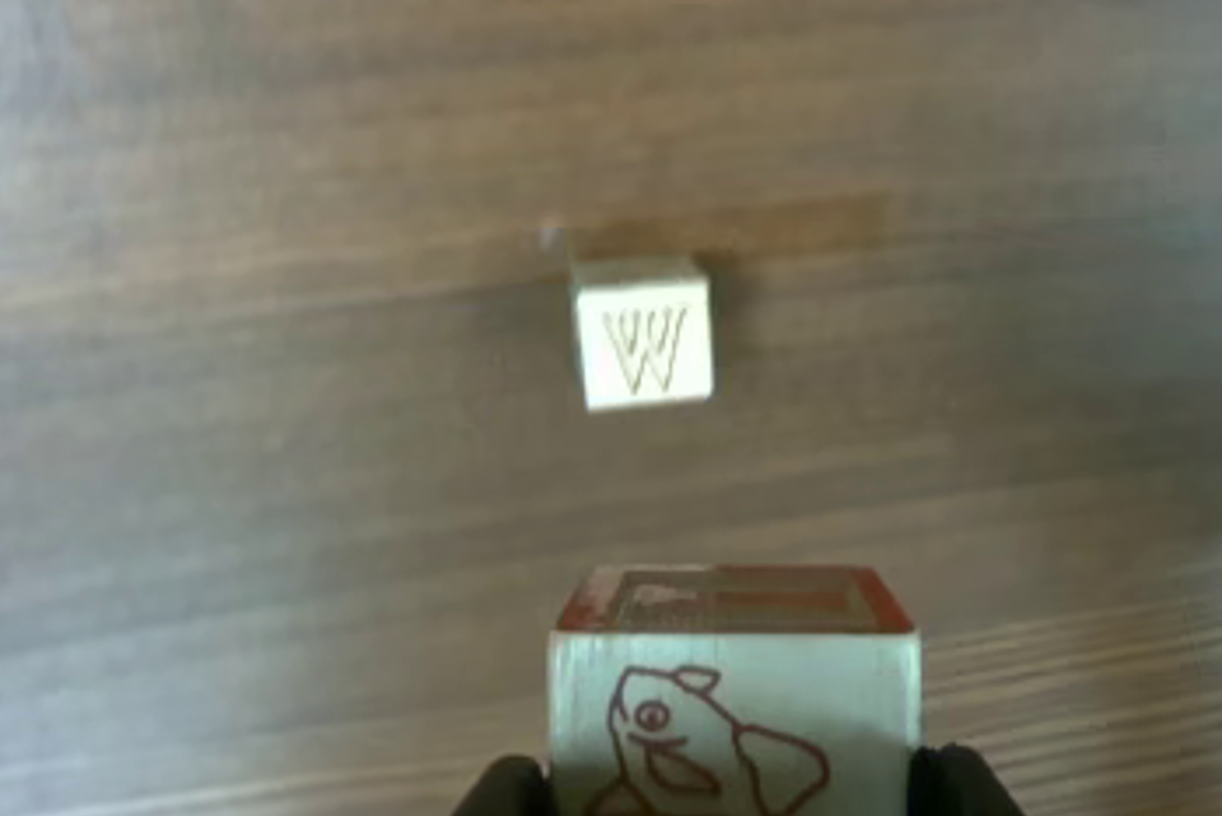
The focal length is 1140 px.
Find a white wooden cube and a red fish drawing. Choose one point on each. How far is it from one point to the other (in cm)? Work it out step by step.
White wooden cube: pixel (642, 299), depth: about 26.2 cm
Red fish drawing: pixel (719, 775), depth: about 9.3 cm
Difference across the image: about 5.9 cm
Depth difference = 26.2 - 9.3 = 16.9 cm
Distance = sqrt(difference across the image^2 + depth difference^2) = sqrt(5.9^2 + 16.9^2) = 17.9 cm
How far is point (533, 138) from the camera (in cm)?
27.4
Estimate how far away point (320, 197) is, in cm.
26.9
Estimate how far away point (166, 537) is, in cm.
29.0
